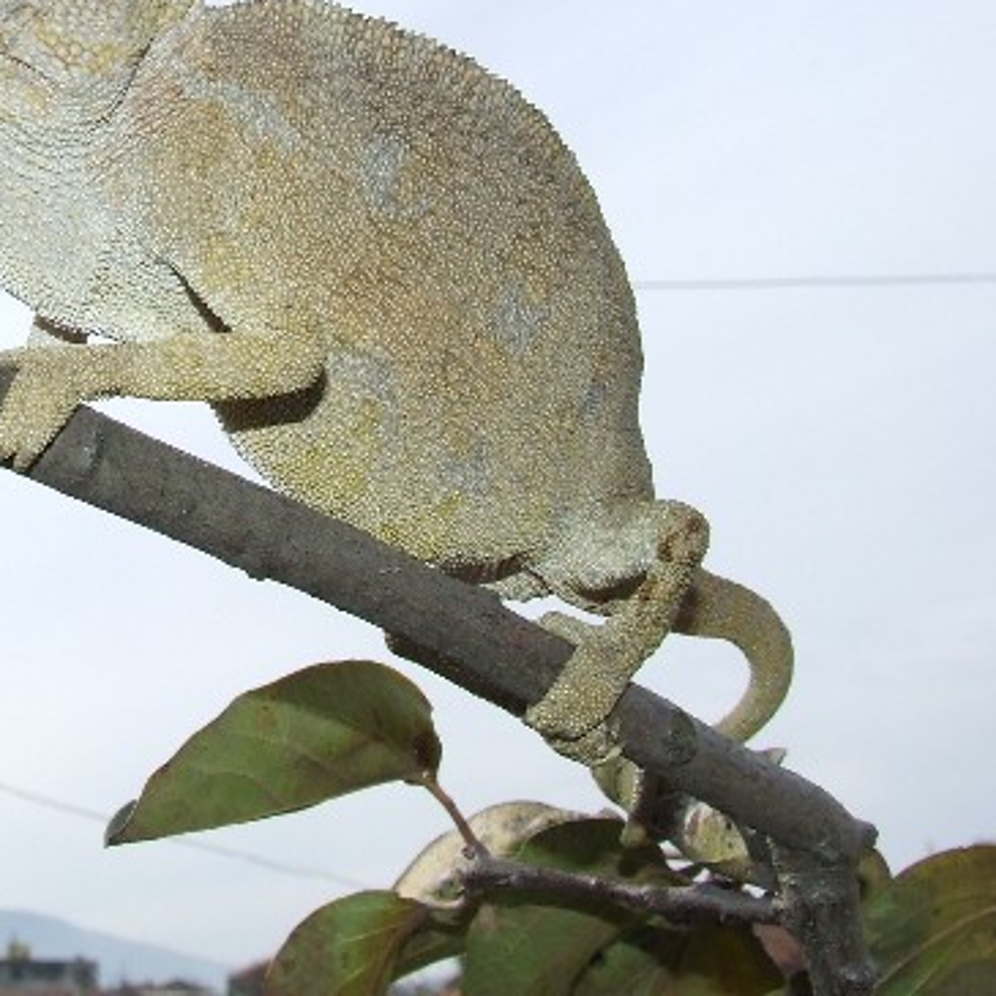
How far from the camera would you say the green leaf at x=287, y=751 is? Report lengths in cm. Round it.
Looks like 31 cm.

